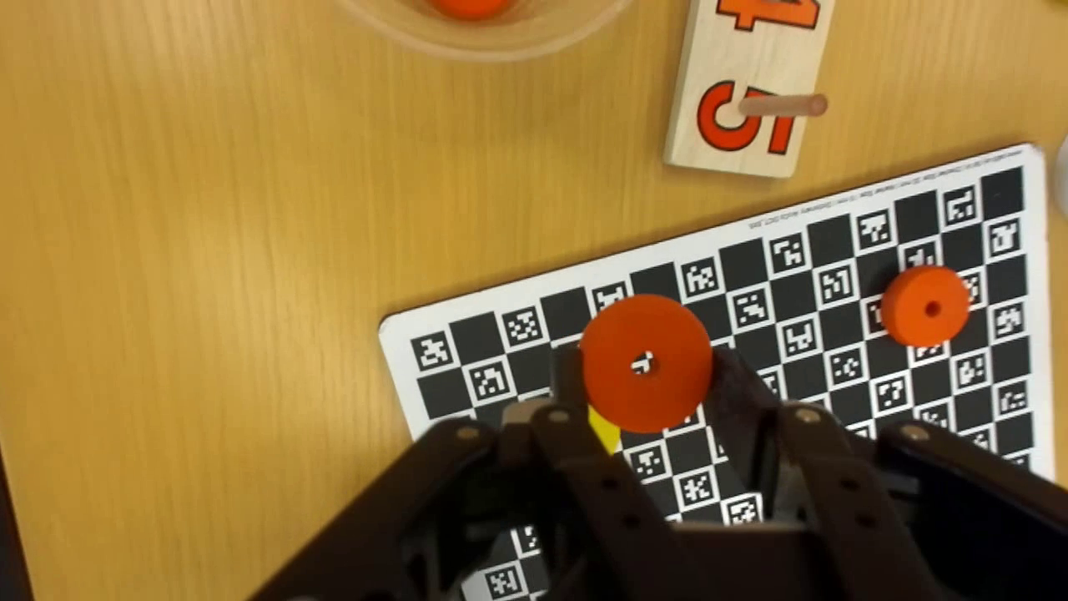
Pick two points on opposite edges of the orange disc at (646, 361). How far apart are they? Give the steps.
Actual span ≈ 3.6 cm
Opposite edges: (630, 297), (663, 428)
Span in pixels = √((663 - 630)² + (428 - 297)²) = 135 px
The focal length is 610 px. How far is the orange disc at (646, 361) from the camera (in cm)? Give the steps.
Distance = focal length · actual span / span in pixels = 610 · 3.6 / 135 = 16.3 cm
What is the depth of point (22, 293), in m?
0.242
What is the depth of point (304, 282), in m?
0.254
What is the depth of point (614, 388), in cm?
16.3
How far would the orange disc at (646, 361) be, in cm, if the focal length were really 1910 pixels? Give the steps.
Distance = focal length · actual span / span in pixels = 1910 · 3.6 / 135 = 50.9 cm
